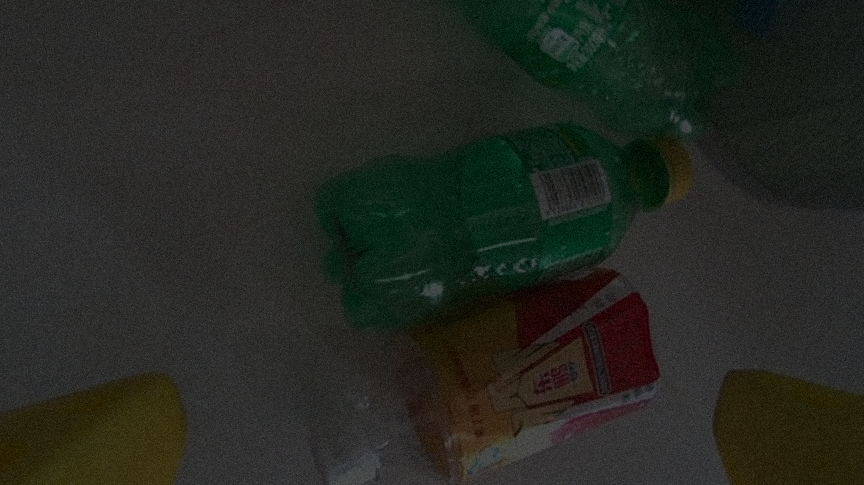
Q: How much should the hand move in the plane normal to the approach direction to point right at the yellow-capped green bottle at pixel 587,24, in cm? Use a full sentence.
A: Getting the TCP in line with the yellow-capped green bottle at pixel 587,24 takes 5.4 centimeters to the right and 3.1 centimeters up.
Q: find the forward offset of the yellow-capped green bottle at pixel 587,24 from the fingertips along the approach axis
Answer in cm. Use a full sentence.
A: The gripper's remaining advance to be level with the yellow-capped green bottle at pixel 587,24 is 15.7 centimeters.
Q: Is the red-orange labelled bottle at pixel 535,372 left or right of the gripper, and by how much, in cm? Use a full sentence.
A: The left/right gap between the gripper fingers and the red-orange labelled bottle at pixel 535,372 measures 3.2 centimeters to the right.
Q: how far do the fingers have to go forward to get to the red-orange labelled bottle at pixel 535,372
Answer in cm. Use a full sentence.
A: For the fingertips to be even with the red-orange labelled bottle at pixel 535,372, the arm must advance 8.7 centimeters.
